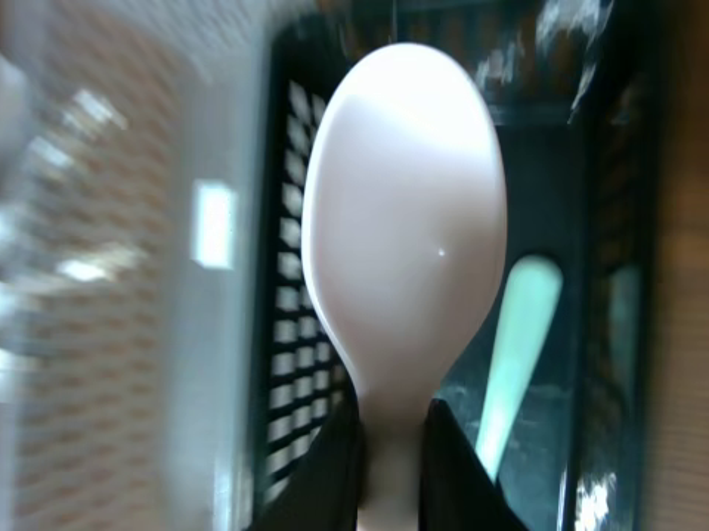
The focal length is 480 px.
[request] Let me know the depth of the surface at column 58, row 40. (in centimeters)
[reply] 32.4 cm.
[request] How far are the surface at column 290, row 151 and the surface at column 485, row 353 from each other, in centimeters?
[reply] 12.0 cm.
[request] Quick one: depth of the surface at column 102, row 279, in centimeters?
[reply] 30.8 cm.
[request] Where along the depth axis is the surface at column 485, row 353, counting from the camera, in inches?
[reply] 8.3 in.
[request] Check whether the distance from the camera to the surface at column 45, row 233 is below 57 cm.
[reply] Yes.
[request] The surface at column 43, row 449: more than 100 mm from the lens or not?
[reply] Yes.
